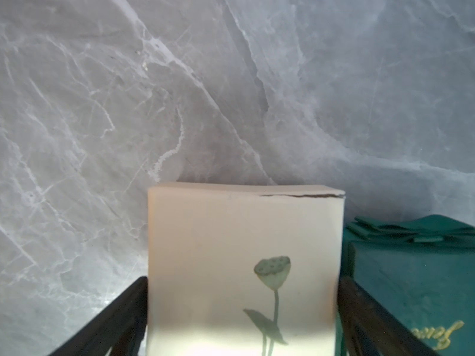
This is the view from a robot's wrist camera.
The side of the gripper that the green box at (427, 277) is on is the right.
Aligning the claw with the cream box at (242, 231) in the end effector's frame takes 0.1 centimetres to the left and 2.8 centimetres up.
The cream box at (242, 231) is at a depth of 8.6 centimetres.
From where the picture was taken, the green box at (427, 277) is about 9.7 centimetres away.
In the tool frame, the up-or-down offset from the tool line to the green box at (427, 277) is 0.3 centimetres up.
